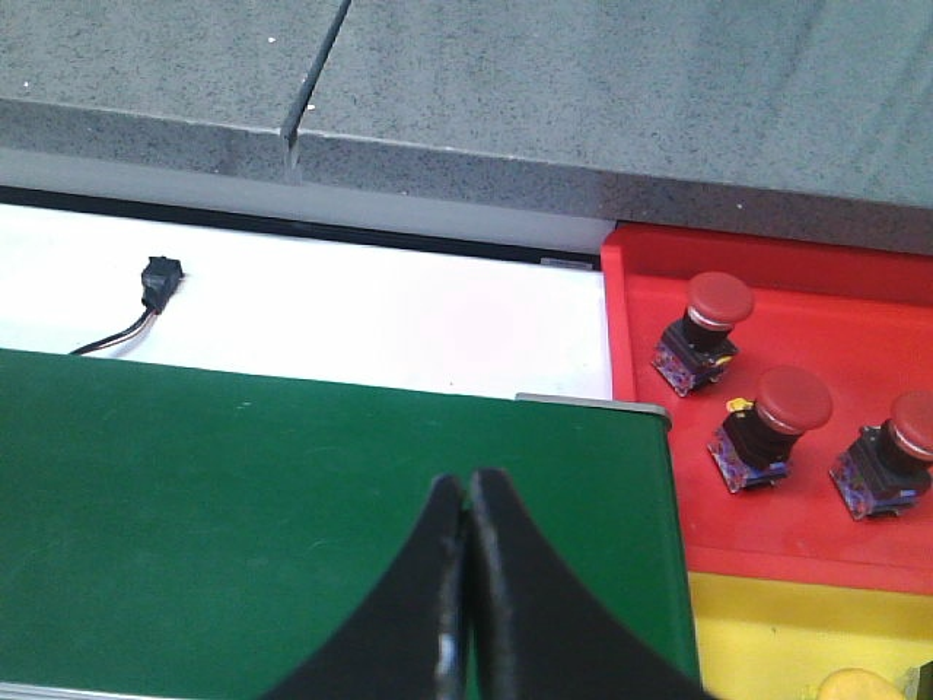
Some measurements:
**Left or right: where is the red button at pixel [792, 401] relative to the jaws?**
Right.

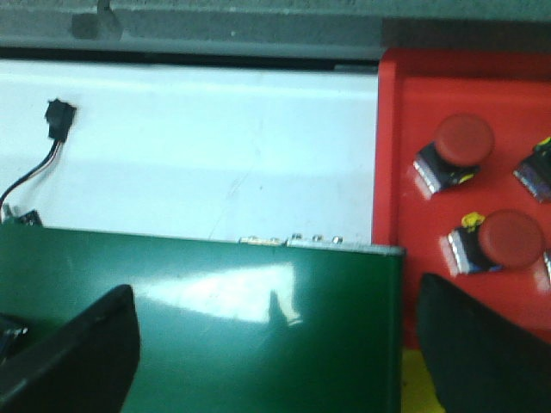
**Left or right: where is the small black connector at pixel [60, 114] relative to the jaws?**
Left.

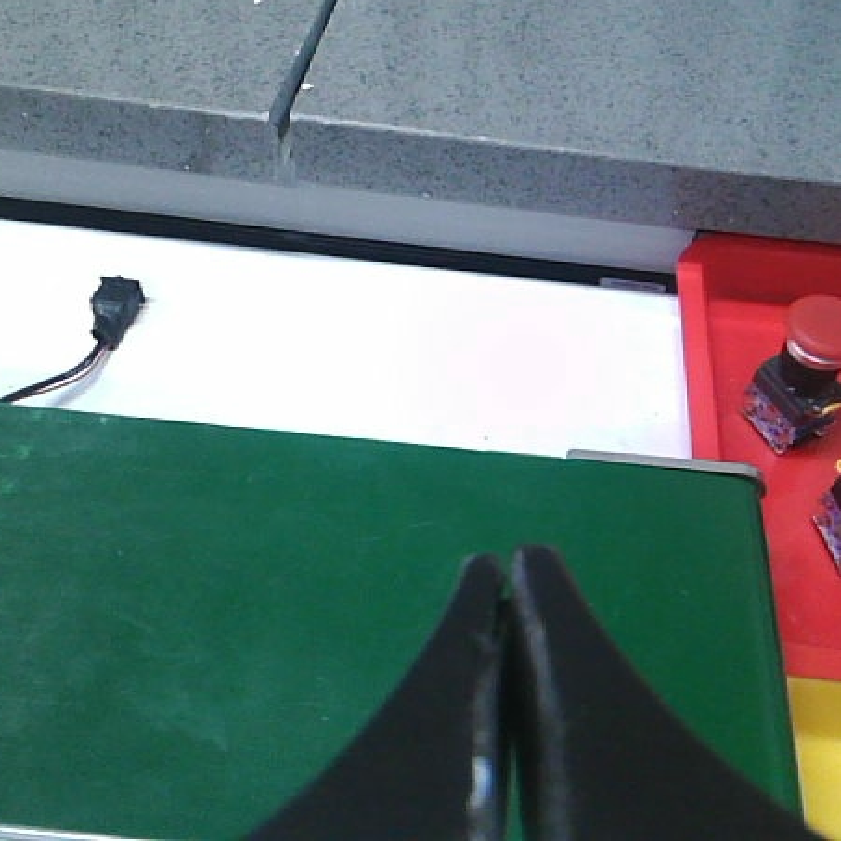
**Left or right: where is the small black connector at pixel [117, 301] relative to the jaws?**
Left.

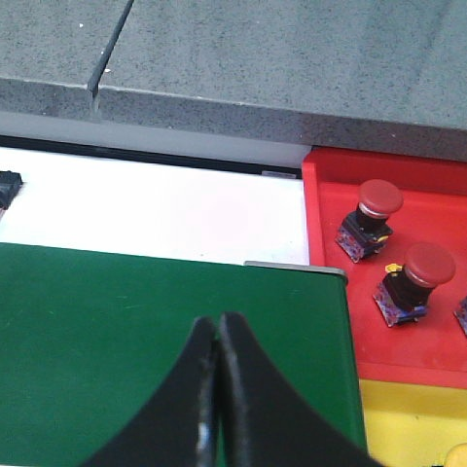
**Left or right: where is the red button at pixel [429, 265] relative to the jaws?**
Right.

